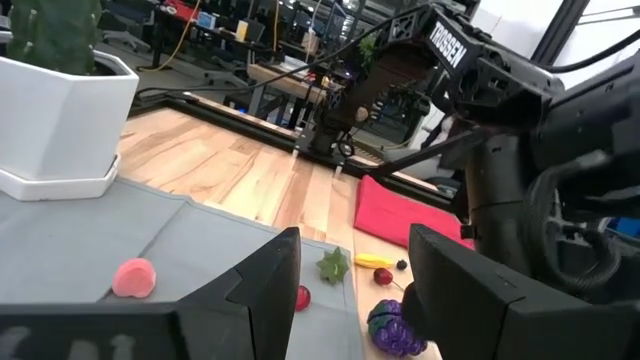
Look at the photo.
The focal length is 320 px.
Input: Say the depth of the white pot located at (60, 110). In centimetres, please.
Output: roughly 29.2 centimeters
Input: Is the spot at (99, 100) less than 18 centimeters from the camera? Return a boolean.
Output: false
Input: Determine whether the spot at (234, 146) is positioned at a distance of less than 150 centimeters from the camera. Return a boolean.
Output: true
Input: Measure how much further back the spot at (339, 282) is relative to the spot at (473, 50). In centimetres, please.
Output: roughly 11.1 centimeters
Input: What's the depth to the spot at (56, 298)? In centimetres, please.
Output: roughly 24.5 centimeters
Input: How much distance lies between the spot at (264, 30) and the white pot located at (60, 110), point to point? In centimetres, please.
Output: roughly 386.4 centimeters
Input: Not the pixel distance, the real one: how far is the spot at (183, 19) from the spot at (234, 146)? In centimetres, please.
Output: roughly 405.0 centimeters
